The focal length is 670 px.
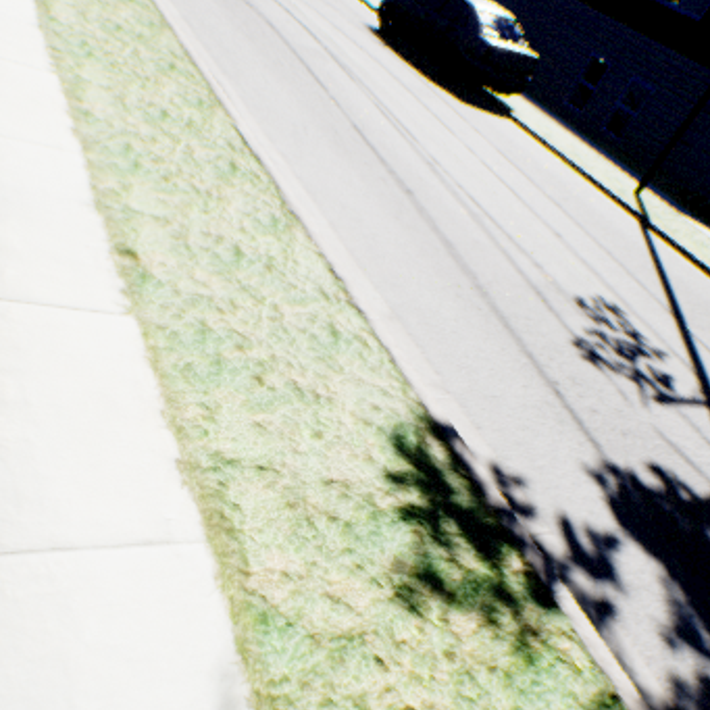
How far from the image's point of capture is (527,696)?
304 cm

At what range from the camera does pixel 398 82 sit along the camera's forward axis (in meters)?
14.9

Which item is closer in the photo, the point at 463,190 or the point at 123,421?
the point at 123,421

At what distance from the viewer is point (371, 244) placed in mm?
7133

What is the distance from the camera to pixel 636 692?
338 cm

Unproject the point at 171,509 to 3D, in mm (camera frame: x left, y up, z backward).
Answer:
(875, -735, -3024)

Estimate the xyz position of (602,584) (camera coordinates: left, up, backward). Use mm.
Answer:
(-1554, -1465, -4202)

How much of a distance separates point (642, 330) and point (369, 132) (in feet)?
16.1

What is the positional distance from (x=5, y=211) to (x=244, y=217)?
2.08 meters

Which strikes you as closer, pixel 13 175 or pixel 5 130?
pixel 13 175

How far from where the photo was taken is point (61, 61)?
720 cm

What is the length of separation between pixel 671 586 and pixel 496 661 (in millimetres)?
1975

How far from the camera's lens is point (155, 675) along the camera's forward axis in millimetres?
2324

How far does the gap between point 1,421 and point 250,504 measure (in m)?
1.26

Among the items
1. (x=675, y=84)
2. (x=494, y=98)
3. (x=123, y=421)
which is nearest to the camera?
(x=123, y=421)

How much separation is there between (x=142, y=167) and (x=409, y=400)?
319 centimetres

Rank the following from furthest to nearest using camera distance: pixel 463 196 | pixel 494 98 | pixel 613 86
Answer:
pixel 613 86, pixel 494 98, pixel 463 196

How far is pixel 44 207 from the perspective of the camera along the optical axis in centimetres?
474

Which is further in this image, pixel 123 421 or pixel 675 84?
pixel 675 84

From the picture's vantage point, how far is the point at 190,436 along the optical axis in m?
3.48

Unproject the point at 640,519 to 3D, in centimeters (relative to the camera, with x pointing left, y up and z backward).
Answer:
(-209, -125, -502)

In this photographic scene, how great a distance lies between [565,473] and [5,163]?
4773 millimetres

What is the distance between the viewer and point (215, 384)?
3.94 m
